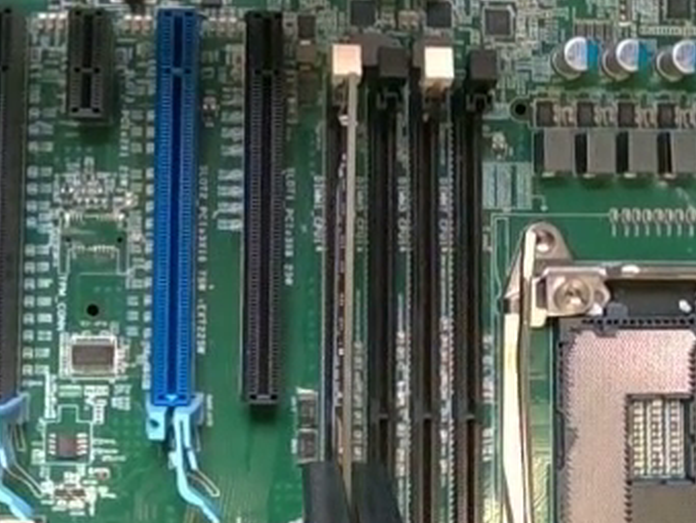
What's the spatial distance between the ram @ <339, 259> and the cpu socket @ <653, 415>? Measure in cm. Roughly 8.5 cm in a straight line.
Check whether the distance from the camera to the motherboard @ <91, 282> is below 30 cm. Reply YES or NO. YES.
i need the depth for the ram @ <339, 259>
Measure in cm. 19.5 cm or so.
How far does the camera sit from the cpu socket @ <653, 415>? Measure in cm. Somewhere near 20.5 cm.
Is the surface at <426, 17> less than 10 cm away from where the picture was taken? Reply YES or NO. NO.
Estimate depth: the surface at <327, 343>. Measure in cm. I'd estimate 19.6 cm.
